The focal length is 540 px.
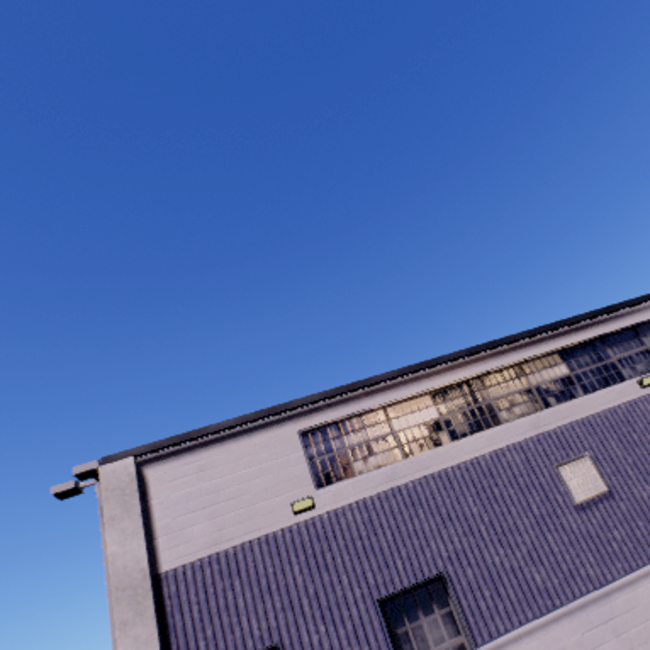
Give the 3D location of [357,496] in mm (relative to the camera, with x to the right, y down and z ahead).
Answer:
(799, 3849, 12147)

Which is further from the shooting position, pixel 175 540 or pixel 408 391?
pixel 408 391

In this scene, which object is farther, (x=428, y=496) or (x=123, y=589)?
(x=428, y=496)

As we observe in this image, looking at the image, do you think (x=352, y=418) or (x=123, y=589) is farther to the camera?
(x=352, y=418)

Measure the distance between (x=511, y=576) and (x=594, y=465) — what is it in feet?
11.1

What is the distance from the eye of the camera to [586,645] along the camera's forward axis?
1035cm

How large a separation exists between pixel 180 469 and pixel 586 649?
9.25m

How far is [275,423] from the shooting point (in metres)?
13.1

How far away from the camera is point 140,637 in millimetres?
10725

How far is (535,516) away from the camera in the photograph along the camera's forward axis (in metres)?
11.7

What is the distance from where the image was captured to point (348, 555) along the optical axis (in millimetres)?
11486

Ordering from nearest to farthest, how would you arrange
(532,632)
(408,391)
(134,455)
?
(532,632) → (134,455) → (408,391)

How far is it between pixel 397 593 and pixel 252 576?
2.98m

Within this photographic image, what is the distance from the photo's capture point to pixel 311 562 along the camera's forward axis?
1145cm

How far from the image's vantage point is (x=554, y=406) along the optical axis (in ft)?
43.4

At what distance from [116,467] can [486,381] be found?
8852mm

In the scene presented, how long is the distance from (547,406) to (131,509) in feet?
32.4

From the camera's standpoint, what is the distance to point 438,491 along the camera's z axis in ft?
39.8

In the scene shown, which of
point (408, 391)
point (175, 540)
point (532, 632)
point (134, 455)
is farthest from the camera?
point (408, 391)

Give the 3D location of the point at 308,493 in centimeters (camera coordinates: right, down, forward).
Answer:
(-28, 375, 1223)

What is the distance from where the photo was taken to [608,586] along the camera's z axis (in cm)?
1091

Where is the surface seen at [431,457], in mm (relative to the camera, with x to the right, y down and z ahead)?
(2578, 3156, 12567)

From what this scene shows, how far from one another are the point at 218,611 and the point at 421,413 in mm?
6018
